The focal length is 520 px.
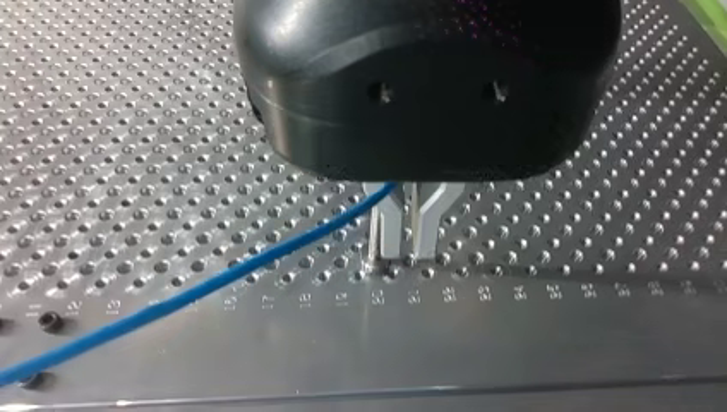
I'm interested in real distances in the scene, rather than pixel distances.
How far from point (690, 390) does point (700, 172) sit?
0.176 metres

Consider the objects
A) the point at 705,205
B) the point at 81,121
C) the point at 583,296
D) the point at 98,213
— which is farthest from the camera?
the point at 81,121

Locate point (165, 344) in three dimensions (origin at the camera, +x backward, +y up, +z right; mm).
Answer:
(-262, -61, -102)

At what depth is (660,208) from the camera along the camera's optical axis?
341 millimetres

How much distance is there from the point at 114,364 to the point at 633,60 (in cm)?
46.2

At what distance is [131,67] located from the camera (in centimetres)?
42.2

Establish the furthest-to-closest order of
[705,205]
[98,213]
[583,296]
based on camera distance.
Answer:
1. [705,205]
2. [98,213]
3. [583,296]

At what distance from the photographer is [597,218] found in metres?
0.333

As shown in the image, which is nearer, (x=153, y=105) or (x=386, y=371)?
(x=386, y=371)

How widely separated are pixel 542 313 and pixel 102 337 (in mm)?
229

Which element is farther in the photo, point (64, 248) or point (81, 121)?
point (81, 121)

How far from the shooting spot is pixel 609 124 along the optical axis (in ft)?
1.306

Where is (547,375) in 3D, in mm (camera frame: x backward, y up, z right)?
(-261, -76, 89)

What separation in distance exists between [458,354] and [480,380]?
0.65 inches

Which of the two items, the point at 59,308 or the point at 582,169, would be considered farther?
the point at 582,169

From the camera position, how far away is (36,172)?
0.336 meters

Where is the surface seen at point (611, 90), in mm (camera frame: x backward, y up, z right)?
(-433, 109, 200)

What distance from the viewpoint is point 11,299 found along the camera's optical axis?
10.81 inches

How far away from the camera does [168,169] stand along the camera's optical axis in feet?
1.132

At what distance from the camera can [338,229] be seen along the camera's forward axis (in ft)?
1.036

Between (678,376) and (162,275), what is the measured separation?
0.276 metres

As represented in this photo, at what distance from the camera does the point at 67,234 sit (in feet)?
1.000

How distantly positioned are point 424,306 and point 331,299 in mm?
51
